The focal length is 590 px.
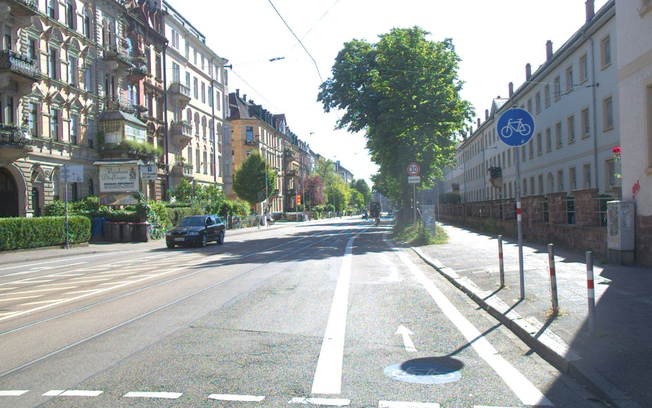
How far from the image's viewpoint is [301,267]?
16.1m

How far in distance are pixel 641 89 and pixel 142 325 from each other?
1045 cm

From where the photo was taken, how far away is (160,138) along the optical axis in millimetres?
54243

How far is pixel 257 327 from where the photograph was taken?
8094 millimetres

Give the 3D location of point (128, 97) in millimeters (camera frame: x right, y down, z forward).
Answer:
(-15833, -8114, 47744)

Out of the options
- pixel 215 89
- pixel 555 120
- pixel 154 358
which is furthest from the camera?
pixel 215 89

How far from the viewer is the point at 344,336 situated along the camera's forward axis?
744cm

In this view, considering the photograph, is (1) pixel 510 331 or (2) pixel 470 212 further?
(2) pixel 470 212

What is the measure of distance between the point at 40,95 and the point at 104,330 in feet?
104

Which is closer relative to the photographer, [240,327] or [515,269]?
[240,327]

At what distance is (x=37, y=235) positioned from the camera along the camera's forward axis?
25836 millimetres

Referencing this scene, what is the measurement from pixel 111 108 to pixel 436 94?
1027 inches

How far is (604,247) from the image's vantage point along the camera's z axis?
14377 mm

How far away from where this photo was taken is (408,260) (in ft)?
58.5

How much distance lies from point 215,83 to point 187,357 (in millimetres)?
67349

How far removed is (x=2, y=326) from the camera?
8.81m

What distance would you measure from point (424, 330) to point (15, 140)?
1271 inches

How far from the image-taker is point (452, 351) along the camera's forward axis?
672 cm

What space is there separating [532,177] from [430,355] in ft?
145

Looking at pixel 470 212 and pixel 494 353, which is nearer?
pixel 494 353

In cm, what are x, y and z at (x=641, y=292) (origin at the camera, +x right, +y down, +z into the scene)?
(493, 131, 918)

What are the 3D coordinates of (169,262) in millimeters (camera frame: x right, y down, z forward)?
(-5229, 1854, 19866)

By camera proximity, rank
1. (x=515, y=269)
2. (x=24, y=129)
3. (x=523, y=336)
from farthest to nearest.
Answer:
(x=24, y=129) → (x=515, y=269) → (x=523, y=336)
